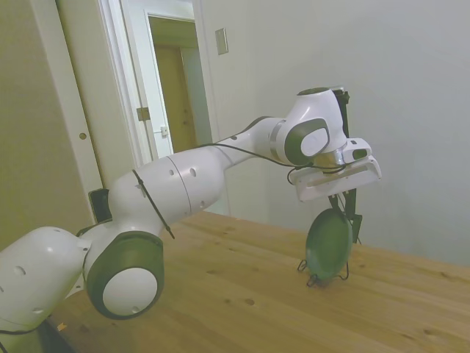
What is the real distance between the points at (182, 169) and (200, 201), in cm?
5.8
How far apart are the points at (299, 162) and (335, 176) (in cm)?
15.2
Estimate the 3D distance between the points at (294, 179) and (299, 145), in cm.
16.1
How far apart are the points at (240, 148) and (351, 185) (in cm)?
27.7
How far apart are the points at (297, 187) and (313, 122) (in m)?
0.182
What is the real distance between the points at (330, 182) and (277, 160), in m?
0.163
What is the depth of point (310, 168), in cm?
67.8
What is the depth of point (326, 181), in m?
0.675
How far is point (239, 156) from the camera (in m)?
0.627
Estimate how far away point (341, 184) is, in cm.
67.6
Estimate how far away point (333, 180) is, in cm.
67.3
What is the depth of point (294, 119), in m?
0.564
